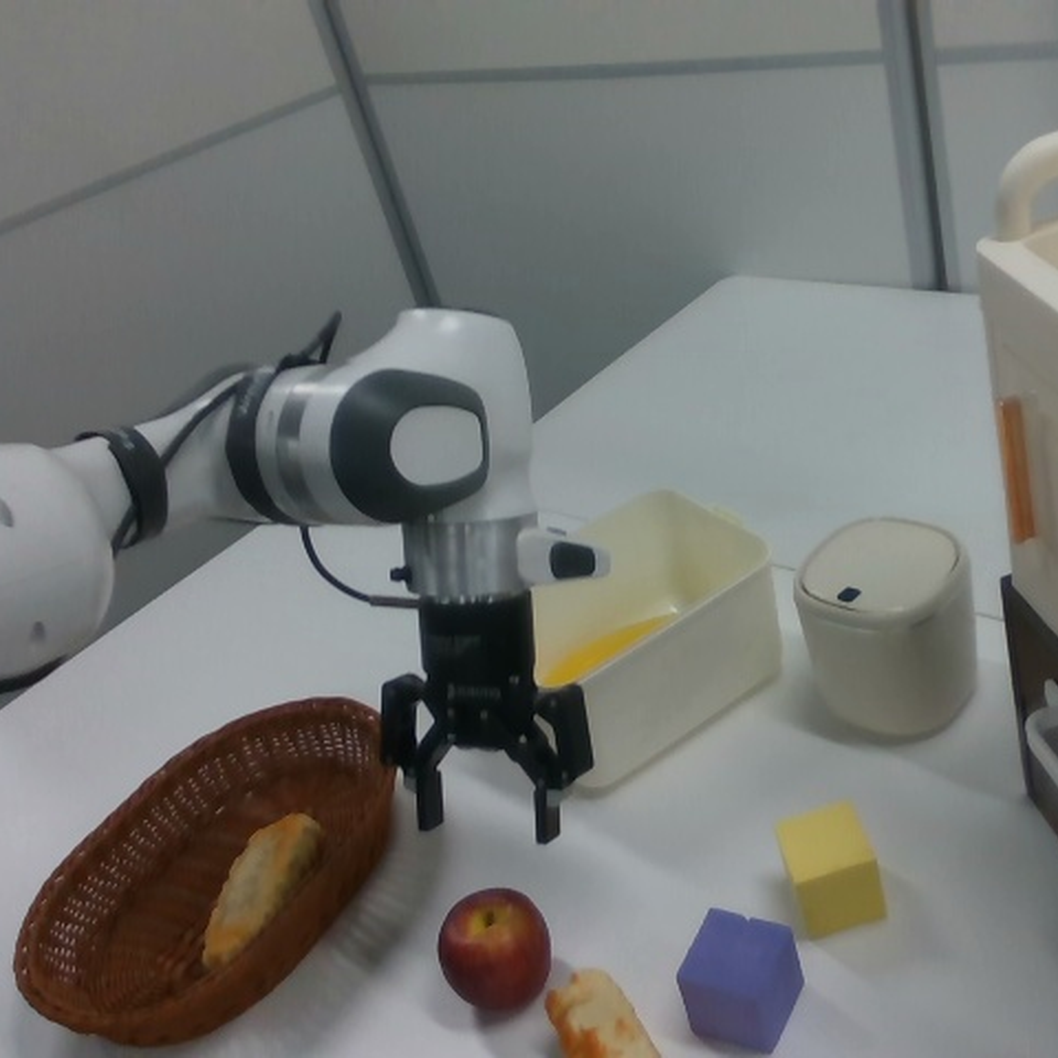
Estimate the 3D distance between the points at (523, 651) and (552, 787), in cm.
9.1
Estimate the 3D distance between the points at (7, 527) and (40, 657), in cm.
6.2
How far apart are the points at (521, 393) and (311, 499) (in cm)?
15.4
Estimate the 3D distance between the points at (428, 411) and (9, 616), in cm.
26.3
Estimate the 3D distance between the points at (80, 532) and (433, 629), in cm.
28.7
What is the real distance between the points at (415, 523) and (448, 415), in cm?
9.5
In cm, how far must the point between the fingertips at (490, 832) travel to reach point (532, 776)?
6.5
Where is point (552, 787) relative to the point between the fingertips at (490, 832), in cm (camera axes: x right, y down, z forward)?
4.5, -3.6, -3.4
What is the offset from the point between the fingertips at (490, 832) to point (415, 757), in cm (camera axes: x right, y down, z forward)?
-5.1, -5.1, 0.0
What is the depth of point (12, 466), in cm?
59.2
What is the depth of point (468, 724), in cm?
88.4
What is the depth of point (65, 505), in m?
0.594
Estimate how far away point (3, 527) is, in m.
0.567
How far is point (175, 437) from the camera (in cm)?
77.6
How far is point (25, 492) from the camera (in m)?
0.583
